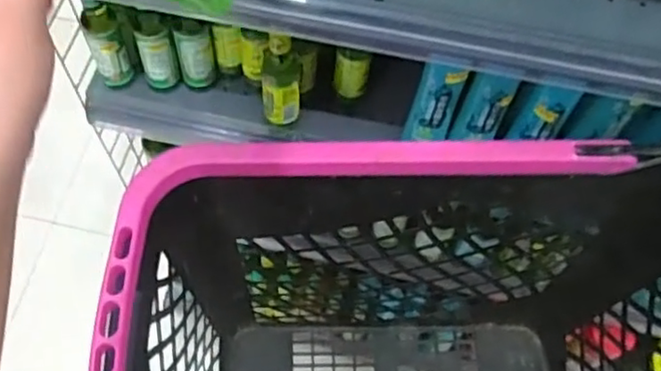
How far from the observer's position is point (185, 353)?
691 millimetres

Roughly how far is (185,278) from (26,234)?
37.62 inches

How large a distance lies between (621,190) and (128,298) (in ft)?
1.730

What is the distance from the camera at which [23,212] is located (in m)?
1.442

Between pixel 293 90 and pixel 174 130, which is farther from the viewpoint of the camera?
pixel 174 130

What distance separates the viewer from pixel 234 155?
22.17 inches

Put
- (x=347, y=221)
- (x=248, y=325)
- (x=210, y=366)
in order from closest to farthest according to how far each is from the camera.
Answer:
(x=347, y=221)
(x=210, y=366)
(x=248, y=325)

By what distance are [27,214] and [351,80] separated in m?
1.043

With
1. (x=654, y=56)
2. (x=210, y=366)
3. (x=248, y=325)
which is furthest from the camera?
(x=248, y=325)

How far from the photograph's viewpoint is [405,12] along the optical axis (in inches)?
21.03

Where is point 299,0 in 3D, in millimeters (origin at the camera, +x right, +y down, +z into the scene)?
(-26, -149, 528)

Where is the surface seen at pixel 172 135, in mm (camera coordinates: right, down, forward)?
(-194, -61, 782)

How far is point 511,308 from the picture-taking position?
0.943 m

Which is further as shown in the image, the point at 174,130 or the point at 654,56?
the point at 174,130

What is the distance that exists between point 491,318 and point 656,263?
0.918 ft

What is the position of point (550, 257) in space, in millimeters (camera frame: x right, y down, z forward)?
(254, 84, 774)

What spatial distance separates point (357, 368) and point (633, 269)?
38.2 centimetres

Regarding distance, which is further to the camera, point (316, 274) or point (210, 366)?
point (316, 274)

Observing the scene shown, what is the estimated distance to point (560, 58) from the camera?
1.785ft

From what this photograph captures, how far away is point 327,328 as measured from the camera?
0.933 meters

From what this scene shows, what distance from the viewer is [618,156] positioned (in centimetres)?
58.4

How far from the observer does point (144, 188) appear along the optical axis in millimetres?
543

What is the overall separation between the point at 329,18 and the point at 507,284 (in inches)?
18.54
